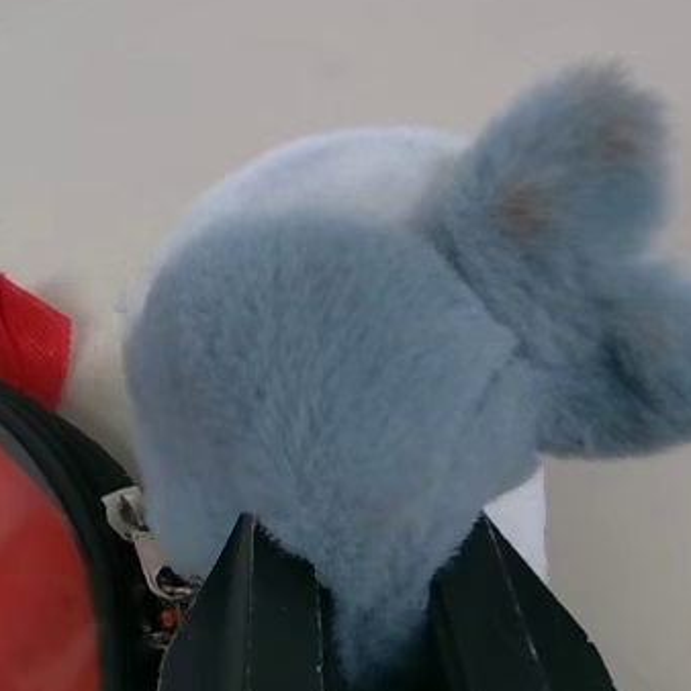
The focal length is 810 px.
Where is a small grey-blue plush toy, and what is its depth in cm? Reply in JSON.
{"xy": [395, 313], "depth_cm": 7.1}
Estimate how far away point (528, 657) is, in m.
0.064
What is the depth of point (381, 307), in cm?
7.1
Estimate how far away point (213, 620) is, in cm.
6.7
